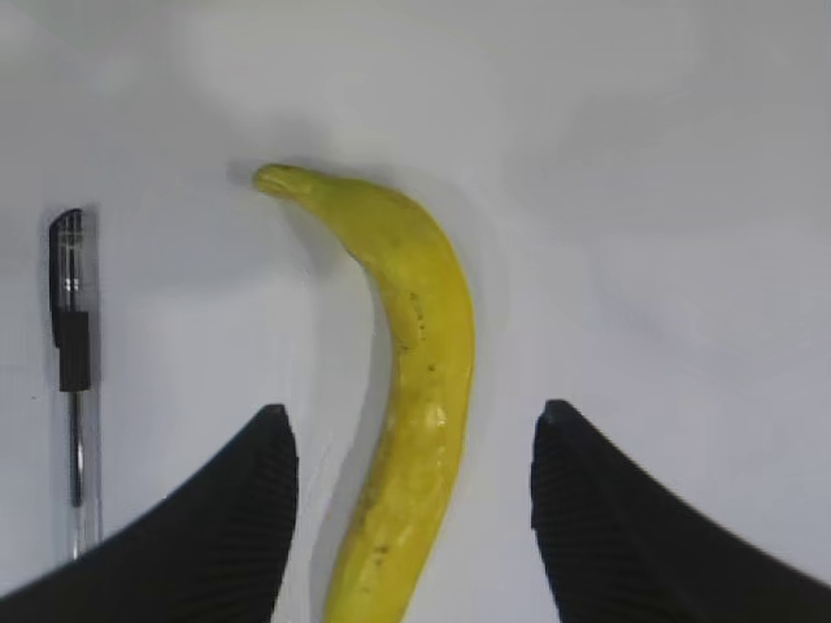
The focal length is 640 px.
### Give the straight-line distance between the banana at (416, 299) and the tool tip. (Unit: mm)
120

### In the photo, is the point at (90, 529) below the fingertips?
yes

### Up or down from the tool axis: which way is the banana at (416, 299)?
down

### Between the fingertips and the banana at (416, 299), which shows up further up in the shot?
the banana at (416, 299)

